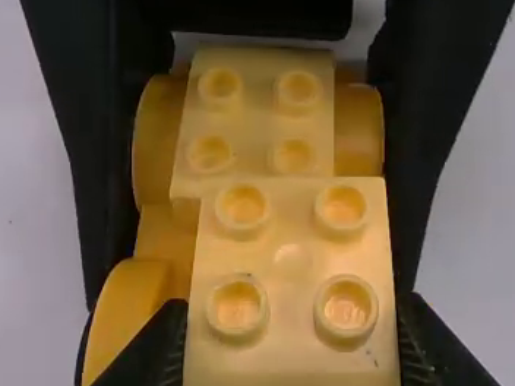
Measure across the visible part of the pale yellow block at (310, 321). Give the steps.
Real span ≈ 3.0 cm
Opposite edges: (189, 321), (394, 321)
Apparent span = 394 − 189 = 205 px
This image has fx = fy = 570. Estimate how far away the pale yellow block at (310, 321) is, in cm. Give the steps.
Depth = focal length × real span / apparent span = 570 × 3.0 / 205 = 8.3 cm
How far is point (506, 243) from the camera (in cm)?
14.8
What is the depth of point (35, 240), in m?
0.14
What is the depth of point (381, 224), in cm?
9.6
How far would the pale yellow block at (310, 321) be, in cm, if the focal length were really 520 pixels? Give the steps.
Depth = focal length × real span / apparent span = 520 × 3.0 / 205 = 7.6 cm
